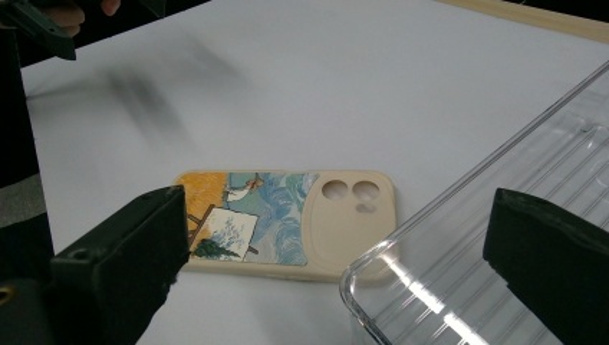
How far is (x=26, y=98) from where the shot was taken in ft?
1.307

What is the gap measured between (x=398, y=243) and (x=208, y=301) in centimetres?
12.3

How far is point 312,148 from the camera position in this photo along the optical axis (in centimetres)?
26.4

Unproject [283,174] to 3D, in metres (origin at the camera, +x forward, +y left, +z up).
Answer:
(0.232, 0.015, -0.002)

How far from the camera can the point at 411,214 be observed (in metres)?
0.209

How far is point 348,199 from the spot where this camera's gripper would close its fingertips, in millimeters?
100

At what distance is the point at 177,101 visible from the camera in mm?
346

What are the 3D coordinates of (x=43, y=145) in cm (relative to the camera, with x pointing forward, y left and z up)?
(32.7, 27.4, 2.8)

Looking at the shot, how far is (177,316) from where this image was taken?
0.615 feet

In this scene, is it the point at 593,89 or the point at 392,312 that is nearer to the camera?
the point at 392,312

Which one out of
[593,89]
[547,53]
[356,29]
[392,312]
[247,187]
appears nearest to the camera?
[392,312]

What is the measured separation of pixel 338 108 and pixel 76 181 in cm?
24.9

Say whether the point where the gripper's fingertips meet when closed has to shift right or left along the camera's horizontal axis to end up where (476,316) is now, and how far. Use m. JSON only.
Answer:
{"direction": "right", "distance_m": 0.082}

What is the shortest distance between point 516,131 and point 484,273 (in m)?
0.129

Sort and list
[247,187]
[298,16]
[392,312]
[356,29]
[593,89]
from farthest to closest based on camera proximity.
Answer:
[298,16] > [356,29] > [593,89] > [247,187] > [392,312]

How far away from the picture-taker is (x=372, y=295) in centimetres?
17.9

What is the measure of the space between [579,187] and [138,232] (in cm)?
25.5

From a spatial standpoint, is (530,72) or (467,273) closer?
(467,273)

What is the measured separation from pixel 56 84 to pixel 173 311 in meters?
0.392

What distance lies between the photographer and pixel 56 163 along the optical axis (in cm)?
30.4

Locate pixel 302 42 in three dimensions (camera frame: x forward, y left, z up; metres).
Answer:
(0.393, 0.002, 0.164)

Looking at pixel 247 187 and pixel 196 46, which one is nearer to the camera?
pixel 247 187

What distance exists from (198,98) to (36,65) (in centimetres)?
31.3

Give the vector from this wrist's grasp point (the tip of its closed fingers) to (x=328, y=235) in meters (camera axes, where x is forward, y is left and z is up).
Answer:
(0.083, -0.006, -0.033)

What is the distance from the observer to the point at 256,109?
312 millimetres

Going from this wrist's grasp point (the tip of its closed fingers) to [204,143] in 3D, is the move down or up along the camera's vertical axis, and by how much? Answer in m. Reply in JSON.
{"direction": "up", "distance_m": 0.034}

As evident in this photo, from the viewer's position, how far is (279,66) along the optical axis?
361 mm
